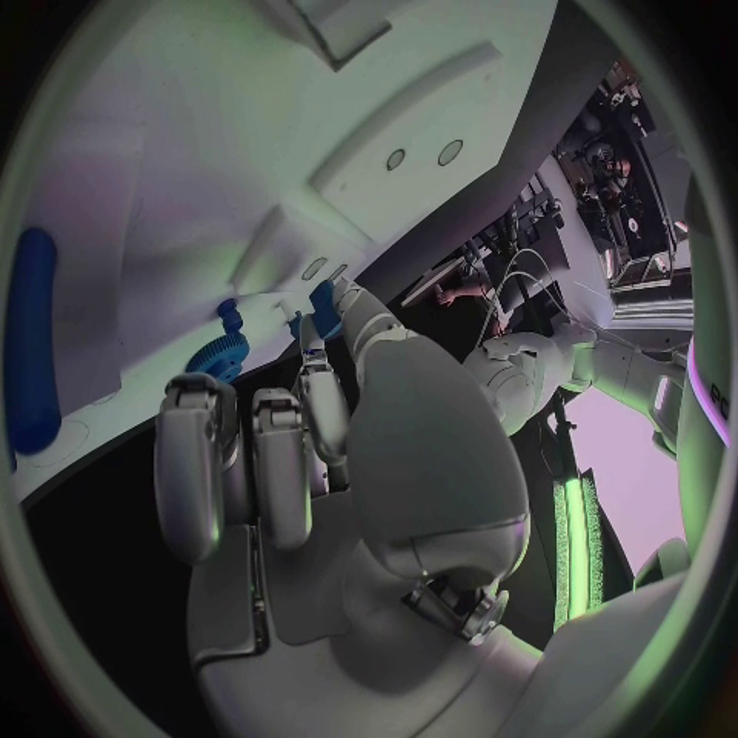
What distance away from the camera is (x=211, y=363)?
14.4cm

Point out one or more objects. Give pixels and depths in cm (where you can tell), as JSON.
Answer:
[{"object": "blue cylinder", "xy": [31, 340]}, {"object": "gear", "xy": [214, 354], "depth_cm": 14.1}, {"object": "board", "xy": [152, 185]}]

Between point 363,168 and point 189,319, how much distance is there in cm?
12.2

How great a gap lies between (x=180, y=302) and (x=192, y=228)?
43 millimetres

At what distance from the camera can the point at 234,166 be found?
5.3 centimetres

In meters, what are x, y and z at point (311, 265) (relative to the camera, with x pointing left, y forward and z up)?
(0.038, 0.142, 0.061)

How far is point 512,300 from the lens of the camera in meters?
1.125

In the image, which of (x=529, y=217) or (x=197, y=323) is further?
(x=529, y=217)

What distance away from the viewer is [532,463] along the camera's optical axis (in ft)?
4.973

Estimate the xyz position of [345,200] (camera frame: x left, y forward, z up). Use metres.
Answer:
(0.010, 0.101, 0.075)

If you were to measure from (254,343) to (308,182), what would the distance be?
170mm

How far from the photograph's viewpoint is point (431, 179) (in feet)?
0.417

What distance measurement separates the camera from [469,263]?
127.3 centimetres

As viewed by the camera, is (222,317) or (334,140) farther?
(222,317)

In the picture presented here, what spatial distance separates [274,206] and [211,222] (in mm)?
31

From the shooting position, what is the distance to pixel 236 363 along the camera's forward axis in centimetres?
16.6

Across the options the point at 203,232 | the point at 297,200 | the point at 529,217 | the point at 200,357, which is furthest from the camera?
the point at 529,217

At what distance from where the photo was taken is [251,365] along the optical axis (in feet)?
0.879
